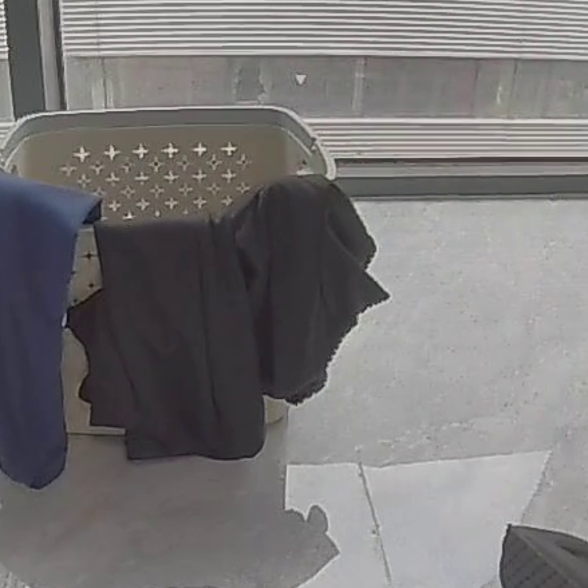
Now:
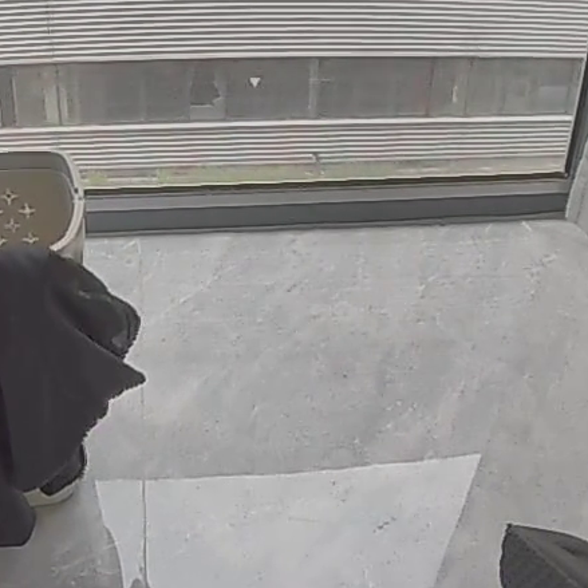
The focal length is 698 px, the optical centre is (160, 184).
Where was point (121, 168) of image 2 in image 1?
hidden
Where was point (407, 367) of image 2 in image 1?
[546, 315]
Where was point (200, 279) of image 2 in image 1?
hidden
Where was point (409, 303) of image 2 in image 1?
[536, 263]
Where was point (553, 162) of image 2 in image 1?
out of view
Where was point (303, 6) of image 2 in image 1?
out of view
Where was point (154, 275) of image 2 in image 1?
hidden
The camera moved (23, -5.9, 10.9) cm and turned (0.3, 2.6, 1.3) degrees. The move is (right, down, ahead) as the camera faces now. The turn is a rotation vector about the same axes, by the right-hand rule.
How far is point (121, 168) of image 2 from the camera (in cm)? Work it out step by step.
In image 1: hidden, so can't triangulate
Depth by eye ≈ 139.6 cm
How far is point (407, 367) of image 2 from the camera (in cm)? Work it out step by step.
In image 1: (546, 315)
Lens distortion: too large to triangulate
Depth by eye ≈ 96.4 cm
